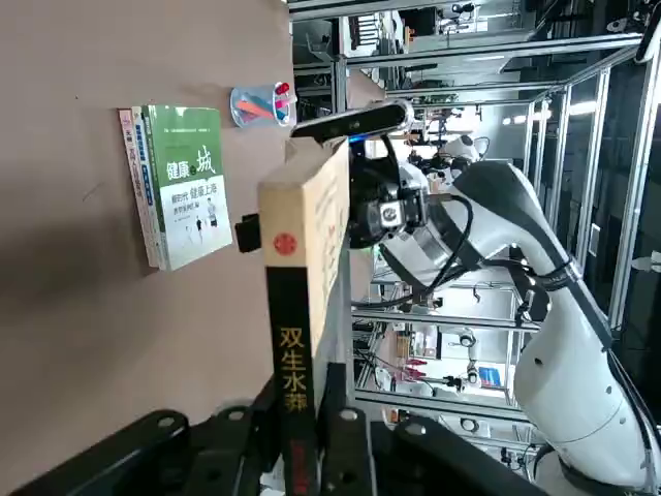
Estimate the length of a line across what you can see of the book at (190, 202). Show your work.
Actual span ≈ 23.4 cm
Endpoints: (180, 107), (196, 258)
Span in pixels = √((196 - 180)² + (258 - 107)²) = 152 px
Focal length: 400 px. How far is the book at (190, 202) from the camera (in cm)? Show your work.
Depth = focal length × actual span / span in pixels = 400 × 23.4 / 152 = 61.6 cm
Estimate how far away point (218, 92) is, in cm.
77.9
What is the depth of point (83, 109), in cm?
48.8
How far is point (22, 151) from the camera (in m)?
0.42
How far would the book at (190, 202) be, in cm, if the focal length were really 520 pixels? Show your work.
Depth = focal length × actual span / span in pixels = 520 × 23.4 / 152 = 80.1 cm
